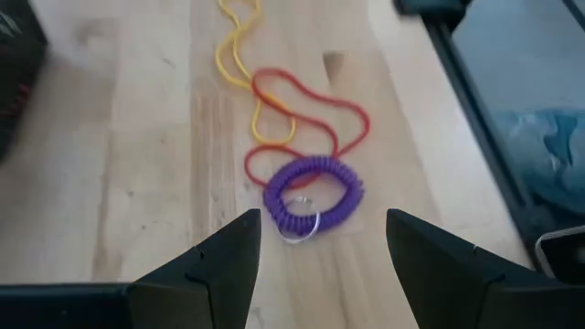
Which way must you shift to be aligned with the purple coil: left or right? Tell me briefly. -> For the purple coil, it's left.
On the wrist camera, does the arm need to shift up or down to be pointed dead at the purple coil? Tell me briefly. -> Down, as the camera sees it.
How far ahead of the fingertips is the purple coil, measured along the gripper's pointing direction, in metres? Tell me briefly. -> The purple coil: 0.039 meters.
